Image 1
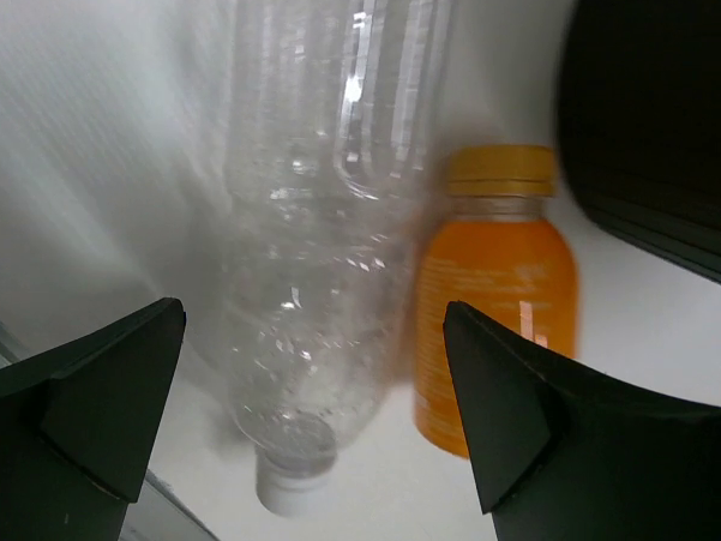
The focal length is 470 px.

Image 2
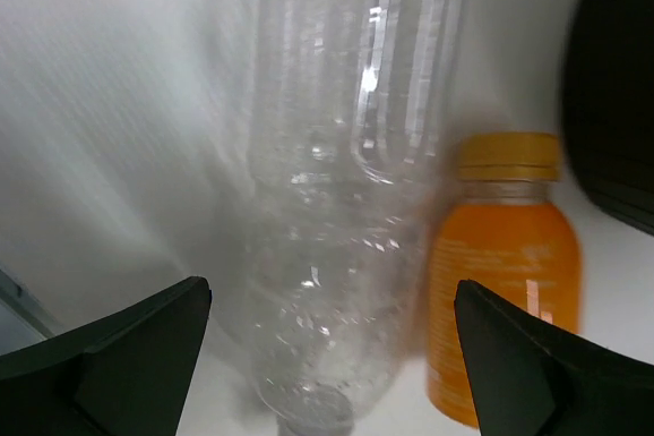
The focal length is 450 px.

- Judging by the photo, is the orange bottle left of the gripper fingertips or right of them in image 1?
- Right
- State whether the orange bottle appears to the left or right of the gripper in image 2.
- Right
